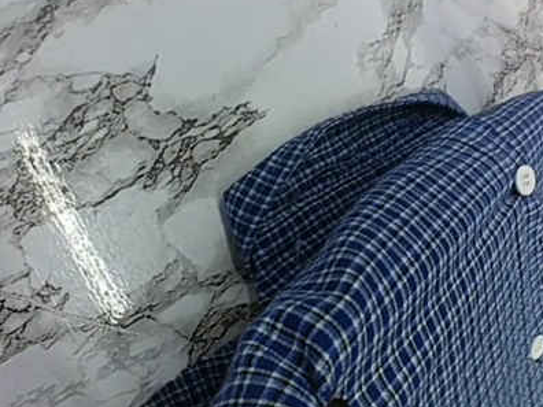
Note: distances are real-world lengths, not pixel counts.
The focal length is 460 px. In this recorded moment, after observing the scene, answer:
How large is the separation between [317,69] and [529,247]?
141 mm

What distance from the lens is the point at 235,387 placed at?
0.089 m

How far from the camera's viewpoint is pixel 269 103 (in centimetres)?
22.2

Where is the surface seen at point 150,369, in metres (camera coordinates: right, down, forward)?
(-0.049, 0.066, 0.173)

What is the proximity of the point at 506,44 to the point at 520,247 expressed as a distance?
250 mm

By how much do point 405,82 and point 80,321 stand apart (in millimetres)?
223

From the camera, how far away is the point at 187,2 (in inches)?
8.33

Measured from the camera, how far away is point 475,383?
0.149 metres

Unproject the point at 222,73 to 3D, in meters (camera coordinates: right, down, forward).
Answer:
(-0.024, -0.062, 0.214)

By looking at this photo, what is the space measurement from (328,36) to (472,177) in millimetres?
134

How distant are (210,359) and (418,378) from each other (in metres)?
0.086

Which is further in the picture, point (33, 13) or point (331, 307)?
point (33, 13)

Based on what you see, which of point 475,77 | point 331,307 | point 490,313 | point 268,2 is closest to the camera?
point 331,307

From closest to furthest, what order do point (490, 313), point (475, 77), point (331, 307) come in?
point (331, 307)
point (490, 313)
point (475, 77)

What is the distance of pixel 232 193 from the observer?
0.200 meters

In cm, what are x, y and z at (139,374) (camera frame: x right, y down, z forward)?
(-5.3, 6.8, 17.1)

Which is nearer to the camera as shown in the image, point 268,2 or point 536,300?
point 536,300

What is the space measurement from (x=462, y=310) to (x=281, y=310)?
74 mm

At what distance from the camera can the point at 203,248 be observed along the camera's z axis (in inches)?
7.63

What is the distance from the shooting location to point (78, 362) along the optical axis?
0.530ft

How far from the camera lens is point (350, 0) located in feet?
0.863

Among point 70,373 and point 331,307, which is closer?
point 331,307

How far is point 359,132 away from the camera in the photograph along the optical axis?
0.221 meters
